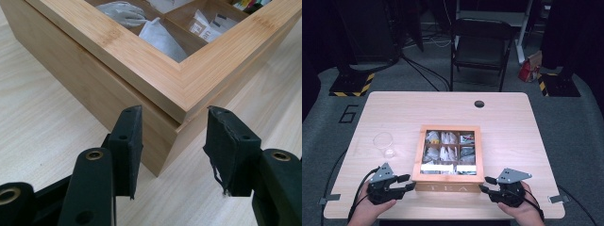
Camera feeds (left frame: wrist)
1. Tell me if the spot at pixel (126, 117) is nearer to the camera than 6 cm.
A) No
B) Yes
A)
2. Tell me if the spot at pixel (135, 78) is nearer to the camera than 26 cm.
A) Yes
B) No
A)
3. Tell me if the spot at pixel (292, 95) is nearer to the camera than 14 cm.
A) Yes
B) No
B)
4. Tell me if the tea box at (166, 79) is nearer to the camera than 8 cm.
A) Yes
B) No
B)
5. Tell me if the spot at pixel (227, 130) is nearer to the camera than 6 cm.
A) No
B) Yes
A)
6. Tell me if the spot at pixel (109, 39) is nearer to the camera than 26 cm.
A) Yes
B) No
A)
